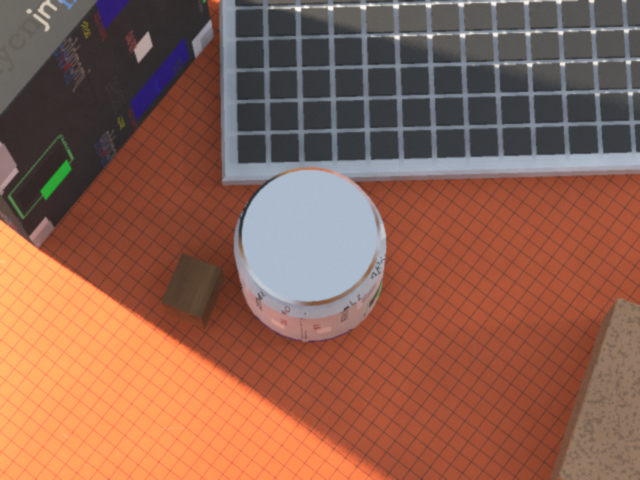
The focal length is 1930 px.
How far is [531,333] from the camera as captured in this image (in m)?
1.097

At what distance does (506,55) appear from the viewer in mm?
1117

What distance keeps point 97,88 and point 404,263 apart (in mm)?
211

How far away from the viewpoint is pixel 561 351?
109.5 centimetres

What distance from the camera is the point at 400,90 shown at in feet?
3.662

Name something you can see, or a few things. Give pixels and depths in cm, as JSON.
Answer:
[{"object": "jar", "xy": [310, 254], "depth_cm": 101.1}]

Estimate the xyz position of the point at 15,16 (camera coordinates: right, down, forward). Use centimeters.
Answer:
(-14.6, -10.7, 92.5)

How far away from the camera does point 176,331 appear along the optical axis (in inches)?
43.27

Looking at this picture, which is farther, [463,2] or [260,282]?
[463,2]

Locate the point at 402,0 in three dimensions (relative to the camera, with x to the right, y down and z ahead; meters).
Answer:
(0.048, -0.140, 1.126)

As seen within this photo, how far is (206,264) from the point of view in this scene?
1073mm

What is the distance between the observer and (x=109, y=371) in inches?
43.07

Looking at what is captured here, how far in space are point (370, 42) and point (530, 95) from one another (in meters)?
0.097

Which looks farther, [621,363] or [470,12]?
[470,12]

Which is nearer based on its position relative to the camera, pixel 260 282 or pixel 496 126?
pixel 260 282

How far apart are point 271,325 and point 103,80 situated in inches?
6.68

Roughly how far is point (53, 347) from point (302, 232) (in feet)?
0.582

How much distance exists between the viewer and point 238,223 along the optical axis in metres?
1.035
